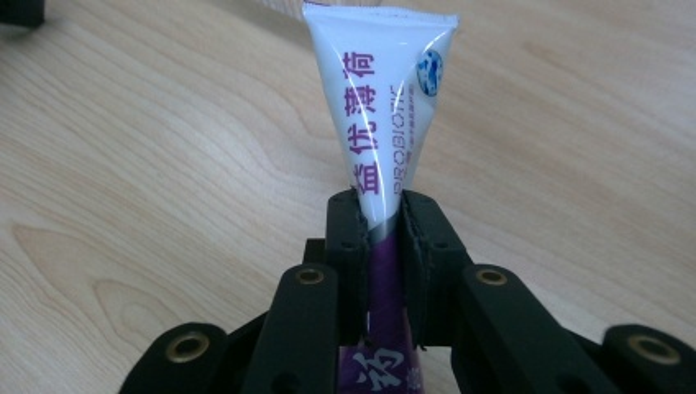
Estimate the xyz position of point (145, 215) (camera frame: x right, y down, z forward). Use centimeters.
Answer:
(-10.2, 1.0, 18.0)

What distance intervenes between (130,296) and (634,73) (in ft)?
0.92

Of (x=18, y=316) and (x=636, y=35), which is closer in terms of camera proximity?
(x=18, y=316)

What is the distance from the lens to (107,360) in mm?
159

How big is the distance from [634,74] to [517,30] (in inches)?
2.52

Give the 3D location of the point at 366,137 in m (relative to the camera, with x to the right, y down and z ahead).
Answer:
(0.005, -0.014, 0.084)

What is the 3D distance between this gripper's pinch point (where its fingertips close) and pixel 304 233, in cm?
6.8

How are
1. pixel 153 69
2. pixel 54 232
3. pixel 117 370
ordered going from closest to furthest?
pixel 117 370
pixel 54 232
pixel 153 69

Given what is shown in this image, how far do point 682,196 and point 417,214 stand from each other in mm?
159

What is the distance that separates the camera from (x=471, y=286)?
6.7cm

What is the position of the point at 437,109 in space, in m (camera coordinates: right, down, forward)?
(0.047, -0.046, 0.188)

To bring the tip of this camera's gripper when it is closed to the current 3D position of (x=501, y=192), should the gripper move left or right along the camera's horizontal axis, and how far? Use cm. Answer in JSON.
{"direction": "right", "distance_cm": 6.6}

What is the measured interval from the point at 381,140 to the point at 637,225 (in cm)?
15.1

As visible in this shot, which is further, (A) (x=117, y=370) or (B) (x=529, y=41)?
(B) (x=529, y=41)

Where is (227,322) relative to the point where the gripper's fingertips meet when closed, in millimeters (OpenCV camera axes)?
(-63, 51, 49)

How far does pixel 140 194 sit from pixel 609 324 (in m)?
0.23

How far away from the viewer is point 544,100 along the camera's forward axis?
186mm

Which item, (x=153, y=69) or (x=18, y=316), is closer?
(x=18, y=316)

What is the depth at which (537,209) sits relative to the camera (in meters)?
0.17

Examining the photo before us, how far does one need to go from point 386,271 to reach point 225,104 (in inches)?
5.87

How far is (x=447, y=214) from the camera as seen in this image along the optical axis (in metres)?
0.17

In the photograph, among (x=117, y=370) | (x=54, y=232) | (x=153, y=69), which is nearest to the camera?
(x=117, y=370)

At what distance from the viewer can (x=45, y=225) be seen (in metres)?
0.18

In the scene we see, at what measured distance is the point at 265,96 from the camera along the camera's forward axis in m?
0.20

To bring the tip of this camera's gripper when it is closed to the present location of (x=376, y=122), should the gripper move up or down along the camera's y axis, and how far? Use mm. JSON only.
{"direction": "up", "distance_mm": 24}

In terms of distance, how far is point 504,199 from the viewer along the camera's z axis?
0.562 ft

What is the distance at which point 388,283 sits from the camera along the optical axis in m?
0.09
